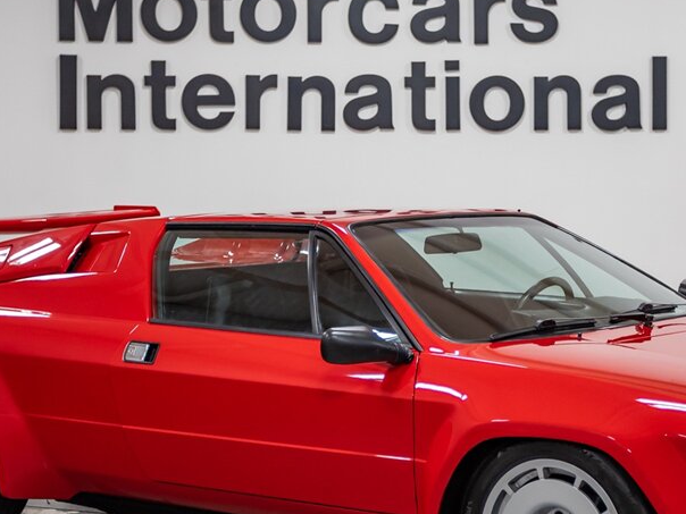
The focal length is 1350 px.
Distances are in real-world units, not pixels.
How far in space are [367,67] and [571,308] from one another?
4.51 m

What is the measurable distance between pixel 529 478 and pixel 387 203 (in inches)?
197

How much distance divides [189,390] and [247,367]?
0.80ft

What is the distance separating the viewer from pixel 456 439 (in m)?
3.75

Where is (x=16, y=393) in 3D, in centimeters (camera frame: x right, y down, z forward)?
(-116, 49, 485)

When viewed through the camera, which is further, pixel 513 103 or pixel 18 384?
pixel 513 103

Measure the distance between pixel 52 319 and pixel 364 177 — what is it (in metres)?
4.00

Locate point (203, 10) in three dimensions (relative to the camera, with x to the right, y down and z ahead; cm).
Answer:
(-86, -153, 859)

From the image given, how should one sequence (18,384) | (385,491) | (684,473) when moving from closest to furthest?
1. (684,473)
2. (385,491)
3. (18,384)

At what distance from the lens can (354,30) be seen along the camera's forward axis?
8545 mm

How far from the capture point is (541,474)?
3.65 metres

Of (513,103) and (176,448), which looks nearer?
(176,448)

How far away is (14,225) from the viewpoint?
18.2 ft

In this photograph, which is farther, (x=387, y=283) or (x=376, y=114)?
(x=376, y=114)

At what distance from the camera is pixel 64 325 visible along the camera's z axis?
478cm

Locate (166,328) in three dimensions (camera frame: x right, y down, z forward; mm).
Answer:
(-587, 240, 4538)

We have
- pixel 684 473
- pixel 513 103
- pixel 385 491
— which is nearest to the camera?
pixel 684 473

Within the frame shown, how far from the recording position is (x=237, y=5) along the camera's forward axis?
8.59 meters

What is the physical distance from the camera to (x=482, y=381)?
12.3 feet

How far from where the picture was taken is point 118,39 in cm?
861

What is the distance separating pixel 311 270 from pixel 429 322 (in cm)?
50

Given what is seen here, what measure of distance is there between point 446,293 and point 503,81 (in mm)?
4539

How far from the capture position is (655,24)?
8517 mm
